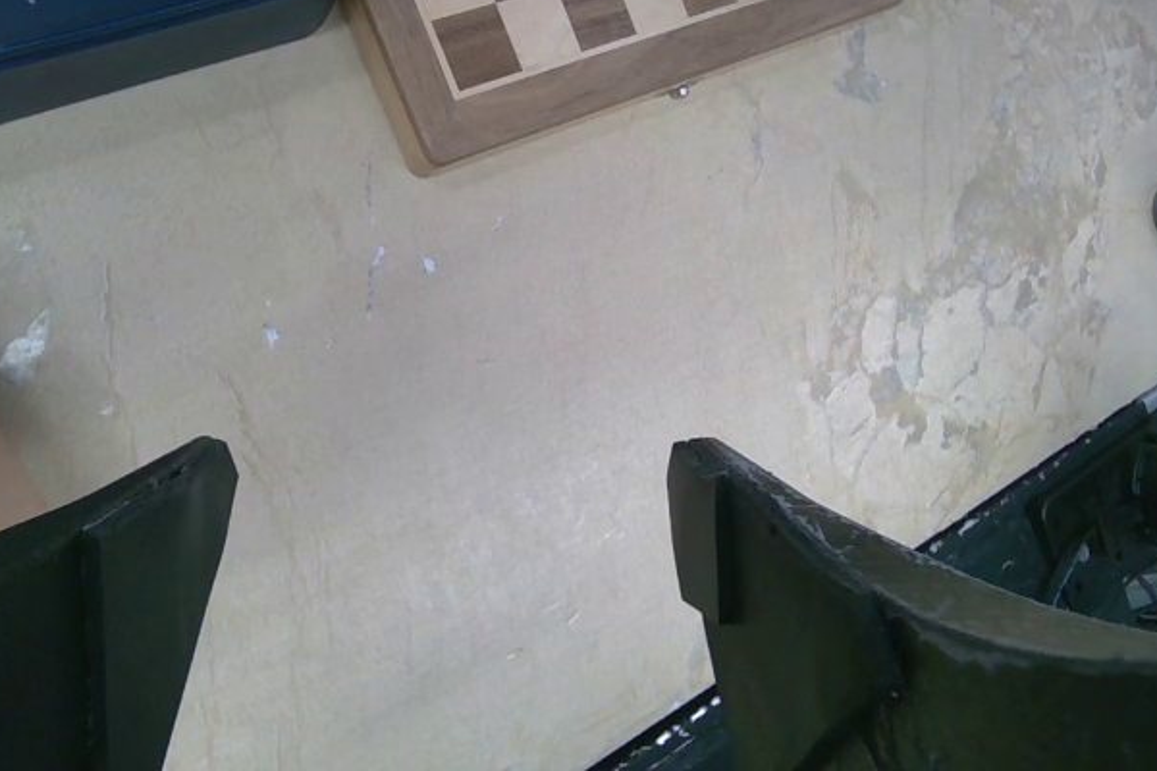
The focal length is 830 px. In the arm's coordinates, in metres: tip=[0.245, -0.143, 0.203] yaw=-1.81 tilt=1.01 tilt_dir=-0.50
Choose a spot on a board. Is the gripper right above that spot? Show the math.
Board: at (535, 20)
Going straight down, the gripper lands at: (297, 438)
Offset right in the picture ≈ 0.087 m
Offset up in the picture ≈ 0.176 m
Picture right, in the arm's axes = (cos(yaw), sin(yaw)) = (cos(-1.81), sin(-1.81)) = (-0.237, -0.972)
Picture up, in the arm's axes = (-sin(yaw), cos(yaw)) = (0.972, -0.237)
Move = offset right × picture right + offset up × picture up = 0.087 × (-0.237, -0.972) + 0.176 × (0.972, -0.237) = (0.150, -0.126) m
New position = tip + move = (0.245, -0.143) + (0.150, -0.126) = (0.395, -0.269) m
Distance to move = √(0.150² + (-0.126)²) = 0.196 m
Lined up (within 0.02 m)? 0.196 ≥ 0.02, so no
